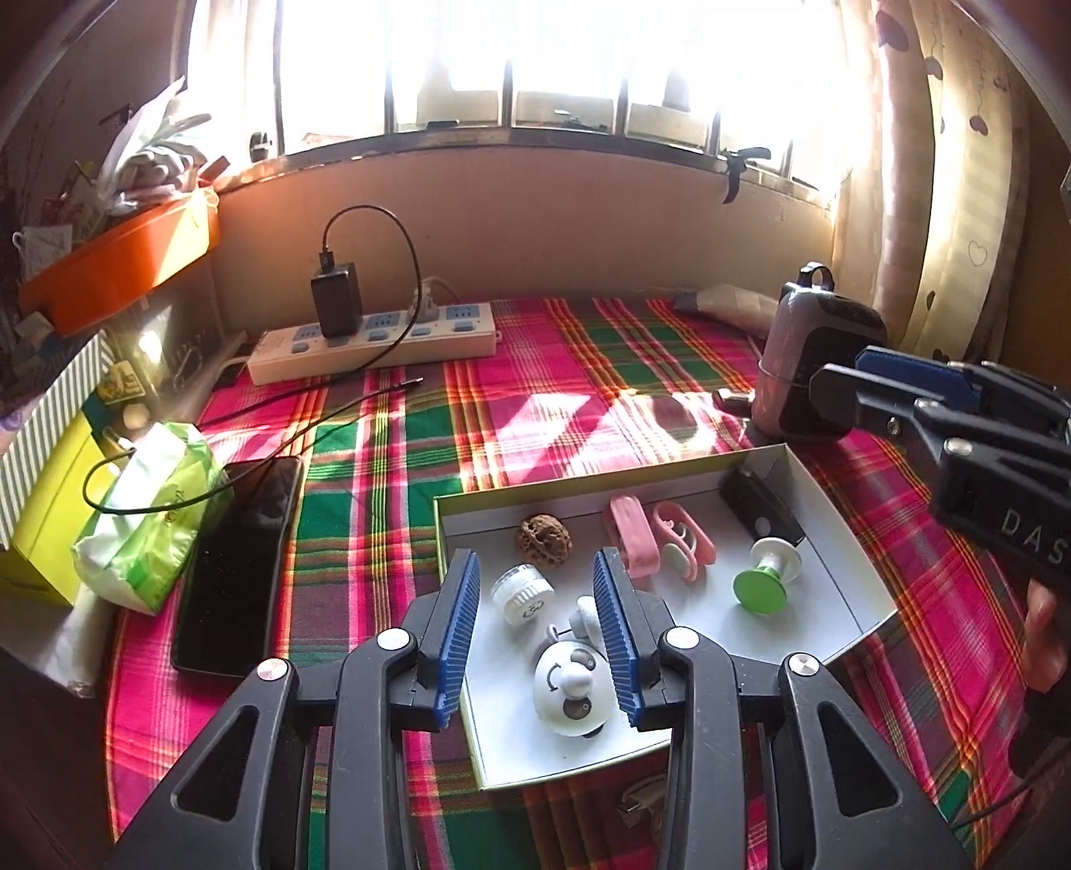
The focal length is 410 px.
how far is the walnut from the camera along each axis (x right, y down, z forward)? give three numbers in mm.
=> (4, 44, 206)
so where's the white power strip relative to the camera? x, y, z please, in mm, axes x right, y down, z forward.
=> (-68, -115, 366)
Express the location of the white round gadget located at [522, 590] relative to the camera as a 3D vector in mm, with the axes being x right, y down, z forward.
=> (-6, 62, 183)
